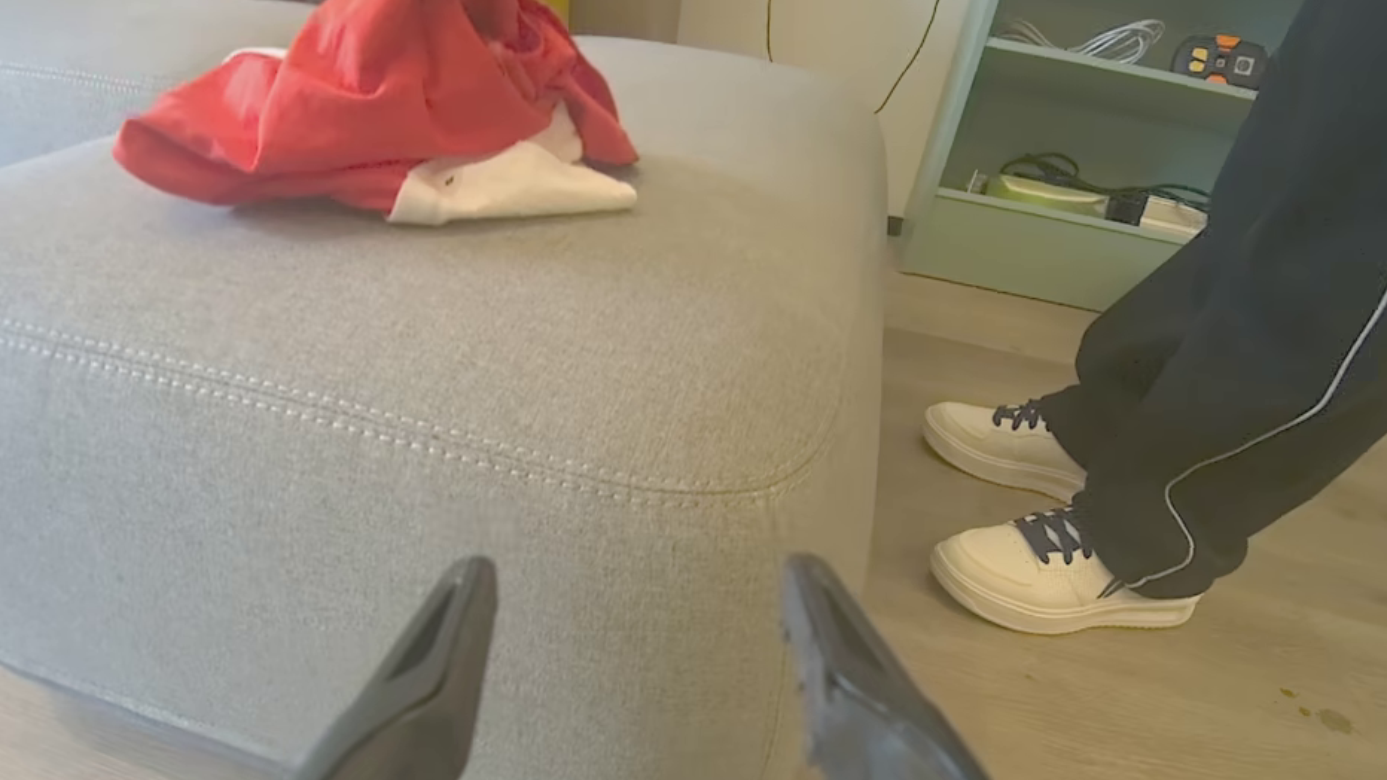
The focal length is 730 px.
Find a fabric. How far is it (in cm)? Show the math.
Location: (429, 70)
Edge pixels: (115, 149), (579, 52)
Apparent size = √((579 - 115)² + (149 - 52)²) = 474 px
Real size ≈ 21.9 cm
Distance = focal length × real size / apparent size = 730 × 21.9 / 474 = 33.7 cm
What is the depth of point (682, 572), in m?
0.272
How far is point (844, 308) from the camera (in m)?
0.401
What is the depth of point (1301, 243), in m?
0.477
